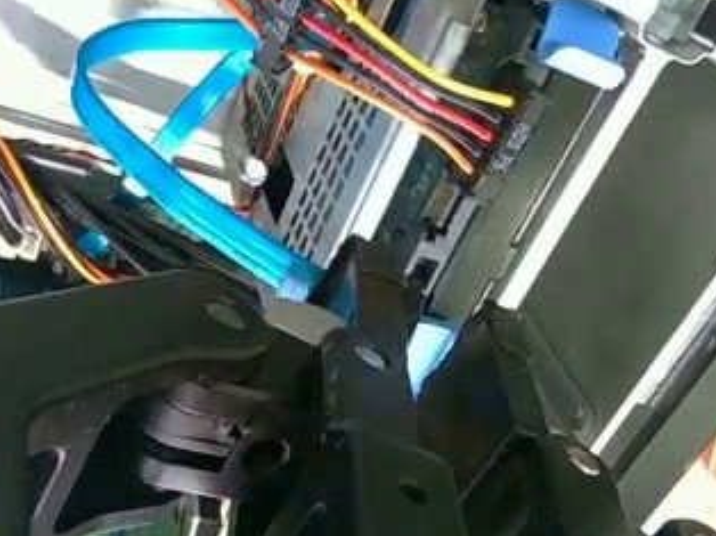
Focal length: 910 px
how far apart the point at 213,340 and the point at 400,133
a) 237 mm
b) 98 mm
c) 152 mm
b) 98 mm
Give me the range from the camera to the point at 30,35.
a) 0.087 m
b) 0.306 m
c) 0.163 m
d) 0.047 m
b) 0.306 m
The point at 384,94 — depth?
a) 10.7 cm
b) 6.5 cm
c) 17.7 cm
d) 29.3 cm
c) 17.7 cm
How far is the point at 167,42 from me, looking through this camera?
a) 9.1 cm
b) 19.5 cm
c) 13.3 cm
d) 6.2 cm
b) 19.5 cm
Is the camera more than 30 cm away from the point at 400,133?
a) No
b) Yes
a) No
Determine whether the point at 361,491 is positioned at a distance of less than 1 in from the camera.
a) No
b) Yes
a) No
